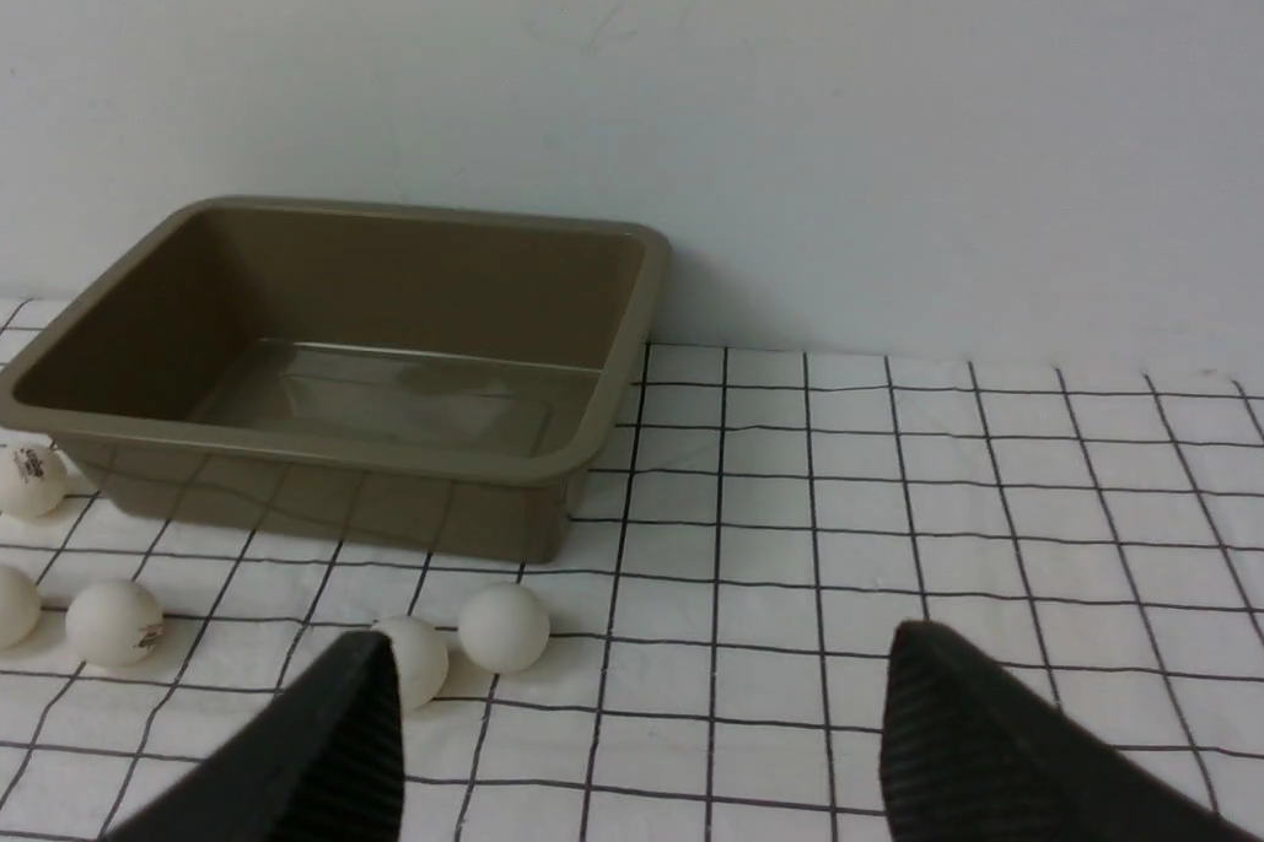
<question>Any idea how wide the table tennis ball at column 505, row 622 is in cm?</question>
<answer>around 3.8 cm</answer>
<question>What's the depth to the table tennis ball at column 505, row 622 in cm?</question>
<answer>around 48.0 cm</answer>
